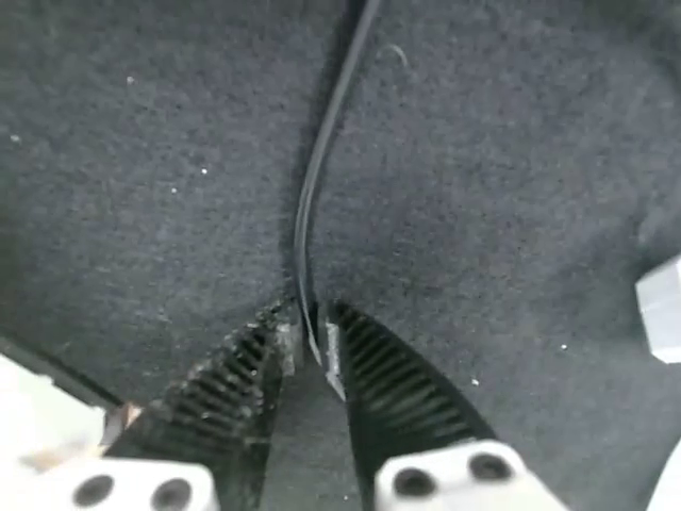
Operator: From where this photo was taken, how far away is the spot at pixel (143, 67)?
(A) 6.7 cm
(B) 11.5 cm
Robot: B
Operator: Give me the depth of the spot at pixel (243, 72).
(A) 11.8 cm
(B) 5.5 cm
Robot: A
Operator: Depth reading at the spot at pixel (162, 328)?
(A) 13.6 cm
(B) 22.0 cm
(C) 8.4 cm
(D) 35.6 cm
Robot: A
